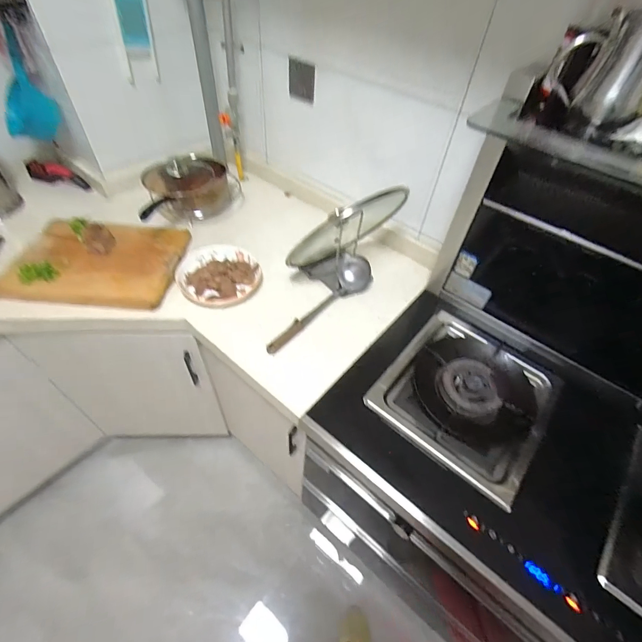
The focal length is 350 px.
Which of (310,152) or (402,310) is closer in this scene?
(402,310)

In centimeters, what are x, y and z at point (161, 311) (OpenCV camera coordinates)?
(-37.5, -2.2, 82.9)

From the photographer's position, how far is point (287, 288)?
0.894 metres

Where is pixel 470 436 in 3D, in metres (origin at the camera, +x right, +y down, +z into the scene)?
(0.280, 0.217, 0.662)

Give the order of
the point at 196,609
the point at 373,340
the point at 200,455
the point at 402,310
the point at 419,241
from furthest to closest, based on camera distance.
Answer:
the point at 200,455 > the point at 196,609 > the point at 419,241 > the point at 402,310 > the point at 373,340

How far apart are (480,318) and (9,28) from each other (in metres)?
1.374

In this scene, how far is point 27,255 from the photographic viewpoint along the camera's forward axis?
879mm

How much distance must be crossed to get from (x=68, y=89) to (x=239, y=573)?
1.528 metres

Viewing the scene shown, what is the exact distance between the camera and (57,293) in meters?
0.824

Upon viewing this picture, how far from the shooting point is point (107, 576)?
1.168m

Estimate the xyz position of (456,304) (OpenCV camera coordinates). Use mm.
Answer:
(343, -41, 891)

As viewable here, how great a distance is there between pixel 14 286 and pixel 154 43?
77.2 centimetres

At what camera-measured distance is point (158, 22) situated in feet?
3.208

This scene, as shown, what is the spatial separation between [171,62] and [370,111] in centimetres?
65.0

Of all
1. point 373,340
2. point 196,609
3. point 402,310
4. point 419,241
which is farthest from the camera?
point 196,609

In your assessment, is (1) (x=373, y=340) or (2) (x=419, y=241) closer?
(1) (x=373, y=340)

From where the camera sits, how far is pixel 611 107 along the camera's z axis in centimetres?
50.2

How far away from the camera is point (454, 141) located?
0.786 m

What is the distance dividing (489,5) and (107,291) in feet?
3.188

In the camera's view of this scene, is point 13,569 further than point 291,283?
Yes

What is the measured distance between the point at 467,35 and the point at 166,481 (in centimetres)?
155.6

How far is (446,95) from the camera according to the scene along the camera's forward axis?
0.751 metres

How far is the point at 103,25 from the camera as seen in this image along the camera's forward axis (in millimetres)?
896
